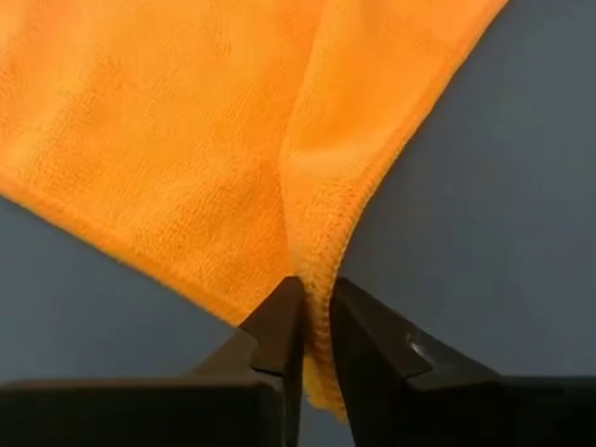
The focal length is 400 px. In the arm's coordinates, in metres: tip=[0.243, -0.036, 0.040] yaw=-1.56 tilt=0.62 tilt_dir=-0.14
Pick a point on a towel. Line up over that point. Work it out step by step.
Towel: pixel (188, 148)
Spot straight below the gripper: (294, 307)
Error right in the image ≈ -0.039 m
Error up in the image ≈ 0.052 m
Image right, in the arm's axes = (cos(yaw), sin(yaw)) = (cos(-1.56), sin(-1.56)) = (0.011, -1.000)
Image up, in the arm's axes = (-sin(yaw), cos(yaw)) = (1.000, 0.011)
Move = error right × image right + error up × image up = -0.039 × (0.011, -1.000) + 0.052 × (1.000, 0.011) = (0.052, 0.040) m
Goal = tip + move = (0.243, -0.036) + (0.052, 0.040) = (0.295, 0.004) m
Distance to move = √(0.052² + 0.040²) = 0.066 m
Lined up already (within 0.02 m)? 0.066 ≥ 0.02, so no
